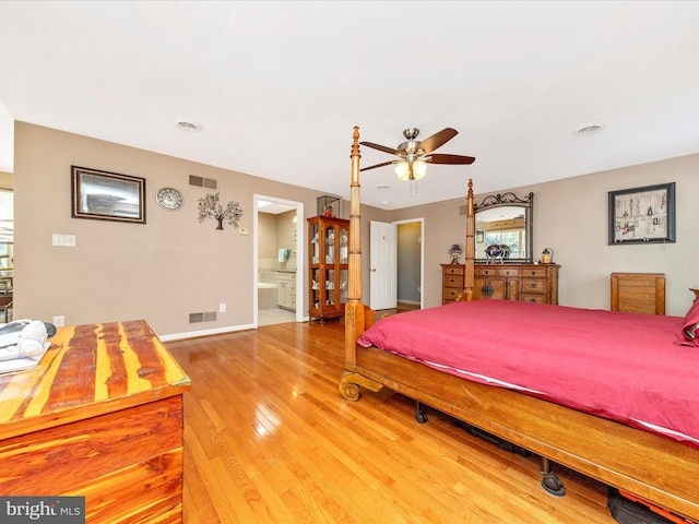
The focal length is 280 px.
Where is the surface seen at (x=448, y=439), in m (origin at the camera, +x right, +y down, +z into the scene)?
(0.61, 1.10, 1.74)

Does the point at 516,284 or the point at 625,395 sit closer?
the point at 625,395

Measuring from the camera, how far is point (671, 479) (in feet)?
3.43

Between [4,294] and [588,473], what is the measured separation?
6.93 meters

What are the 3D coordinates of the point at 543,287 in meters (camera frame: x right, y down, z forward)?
(2.84, 0.38, 4.10)

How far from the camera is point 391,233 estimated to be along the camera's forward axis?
657 cm

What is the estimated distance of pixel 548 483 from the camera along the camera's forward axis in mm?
1346

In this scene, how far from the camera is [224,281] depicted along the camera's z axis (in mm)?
4066

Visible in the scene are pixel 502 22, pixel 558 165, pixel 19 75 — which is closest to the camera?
pixel 502 22

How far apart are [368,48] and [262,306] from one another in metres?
5.55

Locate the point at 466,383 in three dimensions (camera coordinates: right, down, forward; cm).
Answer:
(67, 69, 159)

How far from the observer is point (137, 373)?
3.08 ft

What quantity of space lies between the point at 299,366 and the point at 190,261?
2151 mm

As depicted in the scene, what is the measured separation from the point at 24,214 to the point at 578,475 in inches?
191

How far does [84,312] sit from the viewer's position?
308 centimetres

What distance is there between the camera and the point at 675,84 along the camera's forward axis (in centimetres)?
203

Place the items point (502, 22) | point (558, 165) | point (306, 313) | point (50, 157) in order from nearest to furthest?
point (502, 22)
point (50, 157)
point (558, 165)
point (306, 313)

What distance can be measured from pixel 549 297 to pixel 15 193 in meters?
6.41

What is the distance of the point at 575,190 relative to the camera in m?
4.13

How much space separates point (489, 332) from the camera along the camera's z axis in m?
1.66

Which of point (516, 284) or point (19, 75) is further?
point (516, 284)

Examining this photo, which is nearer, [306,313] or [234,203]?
[234,203]

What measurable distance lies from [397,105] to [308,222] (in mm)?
2891
